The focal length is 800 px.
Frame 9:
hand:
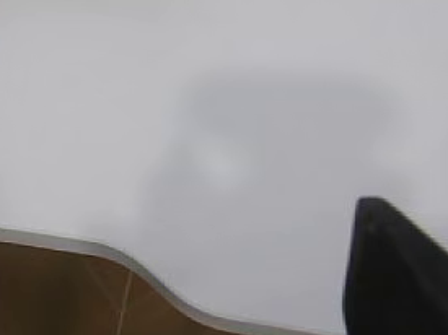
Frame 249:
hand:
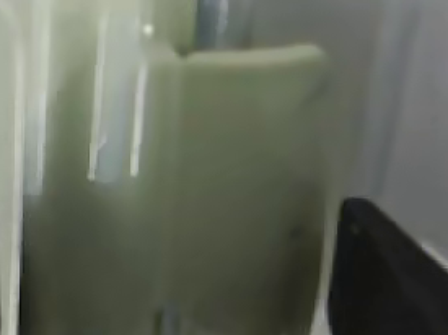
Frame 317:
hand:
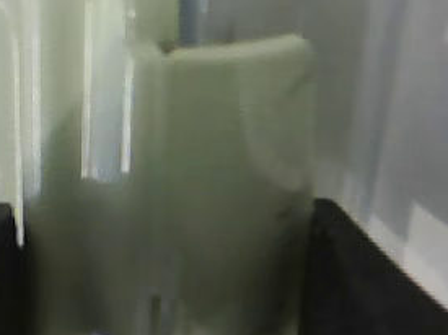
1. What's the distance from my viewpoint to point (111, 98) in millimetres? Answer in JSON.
{"estimate_mm": 86}
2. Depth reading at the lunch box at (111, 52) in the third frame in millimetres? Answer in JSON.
{"estimate_mm": 85}
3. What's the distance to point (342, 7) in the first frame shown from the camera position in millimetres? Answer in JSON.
{"estimate_mm": 432}
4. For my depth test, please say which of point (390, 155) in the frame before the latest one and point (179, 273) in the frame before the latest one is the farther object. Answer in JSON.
{"estimate": "point (390, 155) in the frame before the latest one"}
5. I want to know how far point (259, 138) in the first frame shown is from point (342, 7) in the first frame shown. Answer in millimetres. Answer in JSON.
{"estimate_mm": 96}
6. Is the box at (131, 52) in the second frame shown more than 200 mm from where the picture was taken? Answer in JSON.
{"estimate": false}
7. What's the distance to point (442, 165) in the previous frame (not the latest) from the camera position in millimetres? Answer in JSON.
{"estimate_mm": 126}
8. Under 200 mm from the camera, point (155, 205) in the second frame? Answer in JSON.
{"estimate": true}
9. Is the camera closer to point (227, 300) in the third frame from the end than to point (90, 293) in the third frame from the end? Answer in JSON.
{"estimate": true}
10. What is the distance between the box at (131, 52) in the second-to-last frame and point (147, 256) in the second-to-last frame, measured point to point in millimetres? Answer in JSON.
{"estimate_mm": 23}
